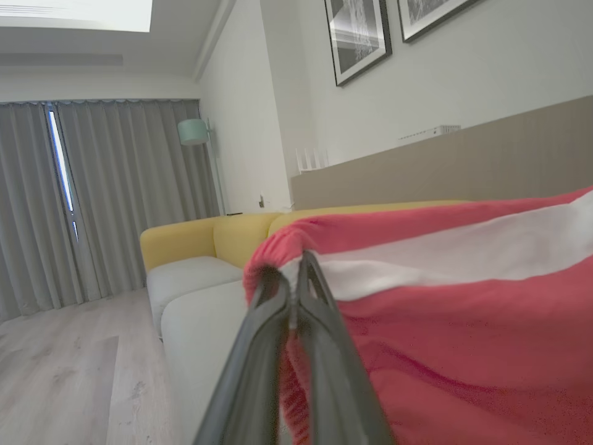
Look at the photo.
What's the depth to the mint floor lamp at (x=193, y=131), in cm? About 296.0 cm
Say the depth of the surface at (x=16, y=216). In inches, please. About 106.0 in
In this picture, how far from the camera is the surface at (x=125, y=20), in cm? About 241.7 cm
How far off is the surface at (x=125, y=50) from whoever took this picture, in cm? About 278.3 cm
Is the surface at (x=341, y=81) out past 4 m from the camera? Nope
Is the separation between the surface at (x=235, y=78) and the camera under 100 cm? Nope
